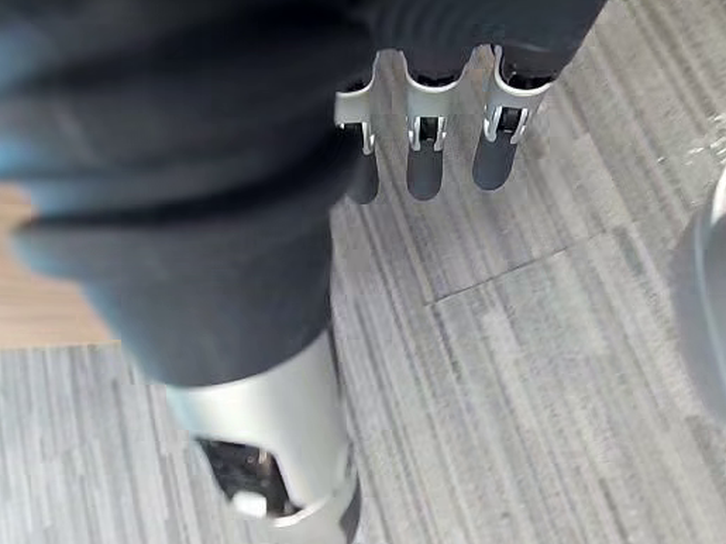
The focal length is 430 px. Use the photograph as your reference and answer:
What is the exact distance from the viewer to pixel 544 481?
0.56 meters

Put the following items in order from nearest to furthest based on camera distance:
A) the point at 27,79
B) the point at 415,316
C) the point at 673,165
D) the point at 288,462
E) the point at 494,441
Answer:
the point at 27,79
the point at 288,462
the point at 673,165
the point at 494,441
the point at 415,316

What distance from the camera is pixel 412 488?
2.176 ft

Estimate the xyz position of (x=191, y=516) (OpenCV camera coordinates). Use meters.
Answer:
(-0.371, 0.527, 0.921)

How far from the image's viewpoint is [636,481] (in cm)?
51.1

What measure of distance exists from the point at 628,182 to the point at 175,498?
3.467 feet

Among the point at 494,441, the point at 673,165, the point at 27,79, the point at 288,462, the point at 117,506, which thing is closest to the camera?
the point at 27,79

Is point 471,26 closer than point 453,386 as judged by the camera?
Yes

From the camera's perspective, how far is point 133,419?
1053 mm

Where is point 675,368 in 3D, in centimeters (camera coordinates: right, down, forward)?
(37.7, 11.7, 50.3)

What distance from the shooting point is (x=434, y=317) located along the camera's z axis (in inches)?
26.42

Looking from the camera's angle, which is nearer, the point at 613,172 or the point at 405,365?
the point at 613,172

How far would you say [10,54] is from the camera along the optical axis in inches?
1.41

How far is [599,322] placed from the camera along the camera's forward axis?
55.0cm

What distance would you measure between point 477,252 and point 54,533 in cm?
140.7

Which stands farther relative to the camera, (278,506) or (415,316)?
(415,316)

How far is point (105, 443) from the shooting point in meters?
1.11

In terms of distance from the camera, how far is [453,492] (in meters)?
0.63

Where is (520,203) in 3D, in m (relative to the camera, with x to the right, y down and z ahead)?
(0.226, -0.099, 0.619)

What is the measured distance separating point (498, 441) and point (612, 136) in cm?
44.6

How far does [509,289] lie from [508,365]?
109 millimetres

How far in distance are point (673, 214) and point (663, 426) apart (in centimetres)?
25.9

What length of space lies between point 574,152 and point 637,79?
113mm
